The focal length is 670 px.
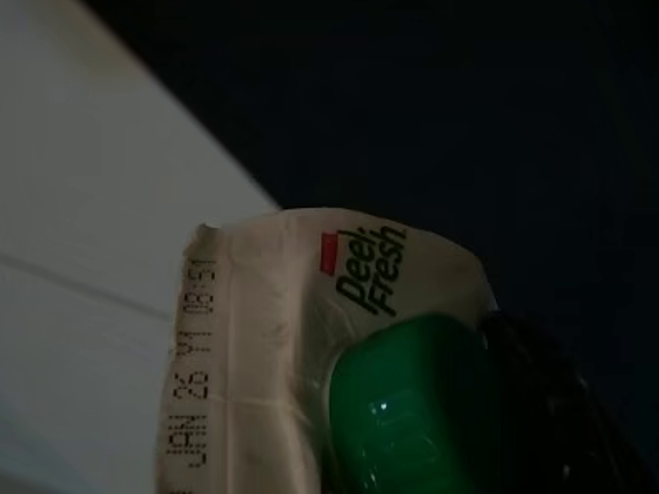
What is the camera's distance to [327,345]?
0.084m

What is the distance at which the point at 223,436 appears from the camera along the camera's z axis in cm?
7.3

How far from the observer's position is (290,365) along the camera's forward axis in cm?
8.0

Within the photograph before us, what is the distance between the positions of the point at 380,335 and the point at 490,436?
1.8 cm

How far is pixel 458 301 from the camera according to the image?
97 mm

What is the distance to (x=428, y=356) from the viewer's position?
0.075 meters

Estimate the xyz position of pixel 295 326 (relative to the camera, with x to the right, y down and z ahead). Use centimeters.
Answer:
(-0.4, 1.0, 8.3)

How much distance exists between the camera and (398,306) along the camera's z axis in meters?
0.092

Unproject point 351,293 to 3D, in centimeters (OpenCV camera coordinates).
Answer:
(0.3, 0.6, 8.9)

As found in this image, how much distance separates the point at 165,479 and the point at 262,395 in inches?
0.54

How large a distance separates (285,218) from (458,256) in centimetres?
2.7

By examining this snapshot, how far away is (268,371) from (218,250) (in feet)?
0.071

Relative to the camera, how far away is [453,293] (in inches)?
3.82

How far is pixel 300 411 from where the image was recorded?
7.7cm

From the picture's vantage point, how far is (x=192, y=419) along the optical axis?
0.246ft

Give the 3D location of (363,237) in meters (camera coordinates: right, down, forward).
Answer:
(0.005, -0.001, 0.095)

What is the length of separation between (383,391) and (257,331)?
0.059 ft
